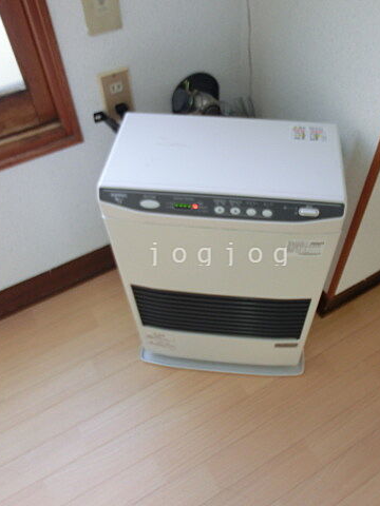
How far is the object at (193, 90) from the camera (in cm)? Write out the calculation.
Edges: (171, 95), (219, 95)
Real span ≈ 12.5 cm
Span in pixels = 219 − 171 = 48 px
Focal length ≈ 410 px
Distance = focal length × real span / span in pixels = 410 × 12.5 / 48 = 106.8 cm
